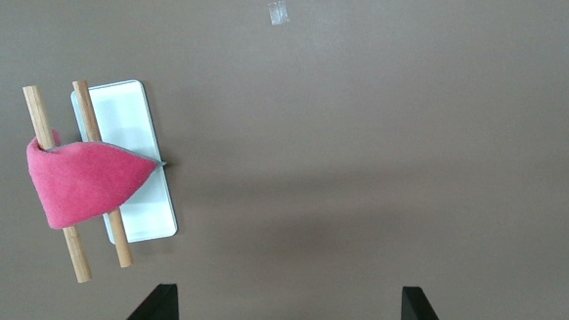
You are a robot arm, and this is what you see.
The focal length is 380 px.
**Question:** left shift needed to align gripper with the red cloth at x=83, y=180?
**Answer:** yes

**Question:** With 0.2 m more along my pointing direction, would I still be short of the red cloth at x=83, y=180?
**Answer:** yes

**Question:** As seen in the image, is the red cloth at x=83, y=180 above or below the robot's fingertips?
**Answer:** above

